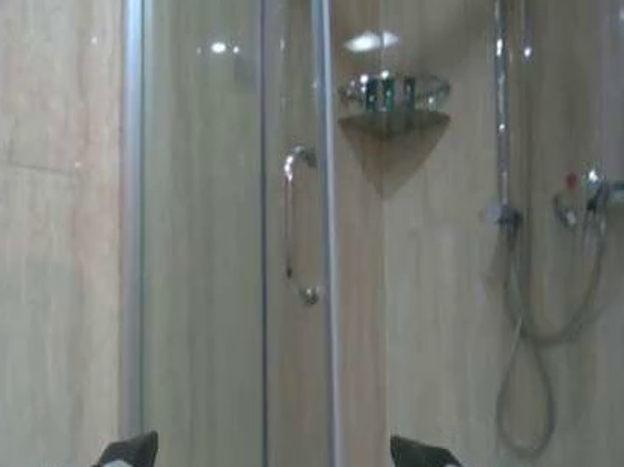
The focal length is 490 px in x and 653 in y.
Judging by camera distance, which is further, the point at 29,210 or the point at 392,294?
the point at 392,294

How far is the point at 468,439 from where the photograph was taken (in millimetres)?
1289

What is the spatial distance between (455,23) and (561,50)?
288mm

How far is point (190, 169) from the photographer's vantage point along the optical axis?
3.125 feet

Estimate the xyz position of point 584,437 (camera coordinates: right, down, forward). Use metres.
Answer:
(0.598, 0.343, 1.144)

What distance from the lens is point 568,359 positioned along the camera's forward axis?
1184mm

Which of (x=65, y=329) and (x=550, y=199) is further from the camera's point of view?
(x=550, y=199)

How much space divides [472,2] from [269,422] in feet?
3.740

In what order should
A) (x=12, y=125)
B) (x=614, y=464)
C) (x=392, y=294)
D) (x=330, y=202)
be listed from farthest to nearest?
(x=392, y=294), (x=614, y=464), (x=12, y=125), (x=330, y=202)

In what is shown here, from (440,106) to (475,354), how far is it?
53.1 centimetres

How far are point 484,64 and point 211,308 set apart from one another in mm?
975

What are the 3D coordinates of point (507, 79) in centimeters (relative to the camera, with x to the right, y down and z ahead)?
(49.1, -29.2, 135.2)

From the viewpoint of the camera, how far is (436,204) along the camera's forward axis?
144.1 centimetres

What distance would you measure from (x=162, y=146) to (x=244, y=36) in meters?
0.294

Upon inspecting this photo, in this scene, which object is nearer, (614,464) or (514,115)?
(614,464)

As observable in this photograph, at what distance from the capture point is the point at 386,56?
160.2 cm

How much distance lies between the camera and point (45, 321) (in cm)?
80.2

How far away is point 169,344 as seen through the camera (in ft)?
2.900

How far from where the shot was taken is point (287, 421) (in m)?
0.641

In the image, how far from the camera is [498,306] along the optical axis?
1294 mm

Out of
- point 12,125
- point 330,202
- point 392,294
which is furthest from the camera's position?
point 392,294

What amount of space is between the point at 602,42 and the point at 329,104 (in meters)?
0.875

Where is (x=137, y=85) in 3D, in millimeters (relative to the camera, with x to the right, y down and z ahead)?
(-342, -218, 942)
